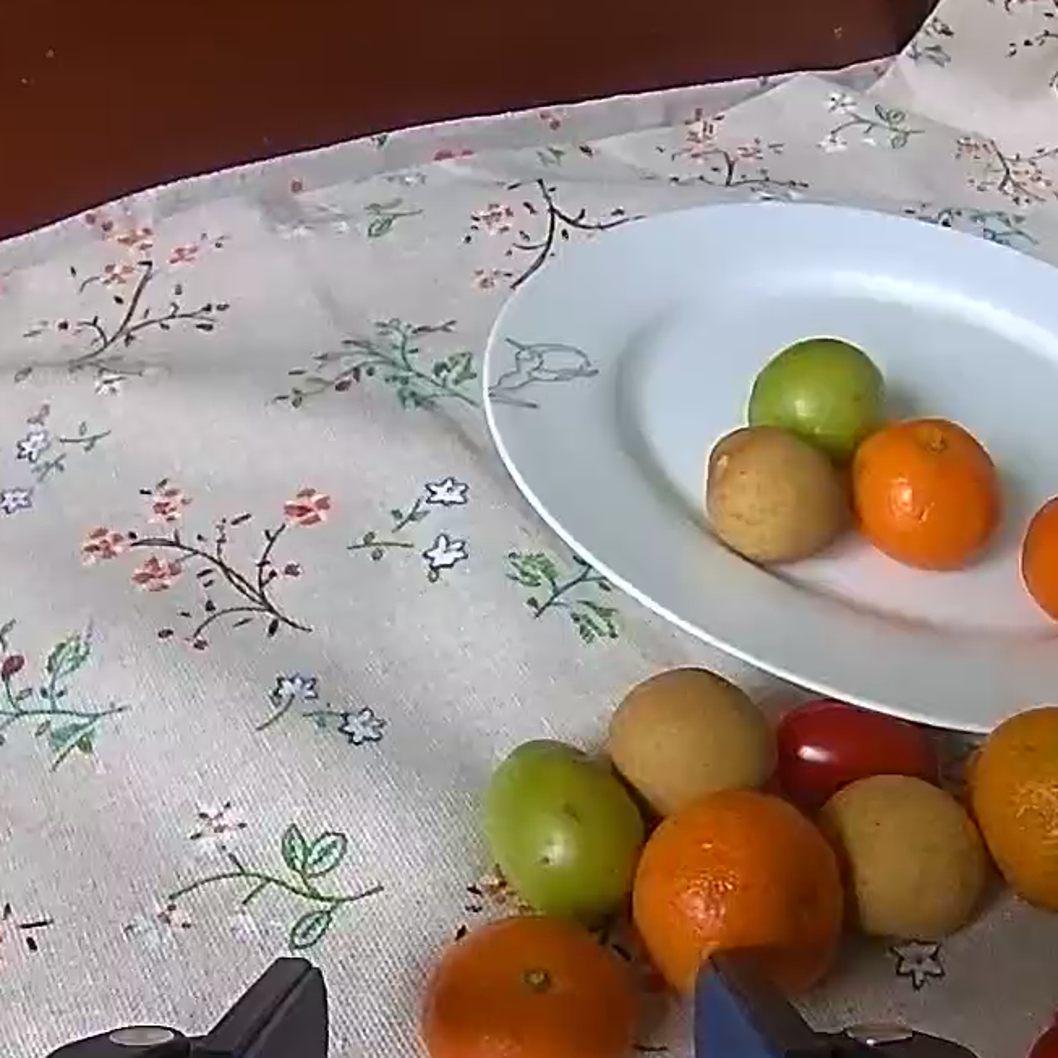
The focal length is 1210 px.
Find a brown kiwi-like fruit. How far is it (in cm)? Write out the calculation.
Position in the image: (773, 490)
Endpoints: (778, 430), (778, 563)
Span in the image = 563 - 430 = 133 px
Actual span ≈ 2.6 cm
Depth = focal length × actual span / span in the image = 1210 × 2.6 / 133 = 23.7 cm
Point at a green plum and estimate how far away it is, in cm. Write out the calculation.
Position in the image: (819, 388)
Endpoints: (764, 369), (881, 417)
Span in the image = √((881 - 764)² + (417 - 369)²) = 126 px
Actual span ≈ 2.7 cm
Depth = focal length × actual span / span in the image = 1210 × 2.7 / 126 = 25.9 cm
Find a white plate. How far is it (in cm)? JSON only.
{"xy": [629, 350], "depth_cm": 28.7}
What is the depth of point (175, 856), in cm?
20.0
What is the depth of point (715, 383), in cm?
28.4
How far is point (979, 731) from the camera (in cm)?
21.4
